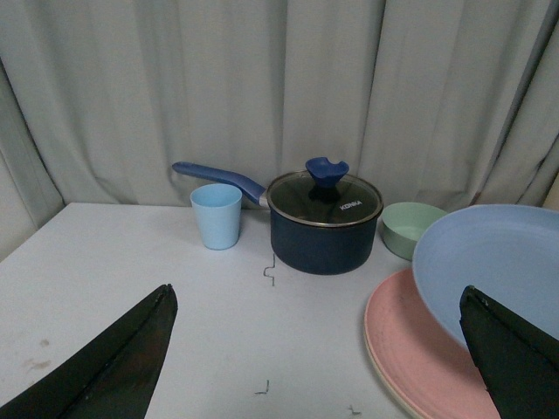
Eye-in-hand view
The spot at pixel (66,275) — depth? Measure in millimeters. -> 495 millimeters
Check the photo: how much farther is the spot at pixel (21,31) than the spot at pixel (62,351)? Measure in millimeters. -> 81 millimeters
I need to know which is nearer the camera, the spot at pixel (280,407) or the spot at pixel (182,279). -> the spot at pixel (280,407)
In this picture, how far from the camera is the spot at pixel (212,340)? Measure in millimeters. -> 402 millimeters
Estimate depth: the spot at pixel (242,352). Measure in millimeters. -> 388 millimeters
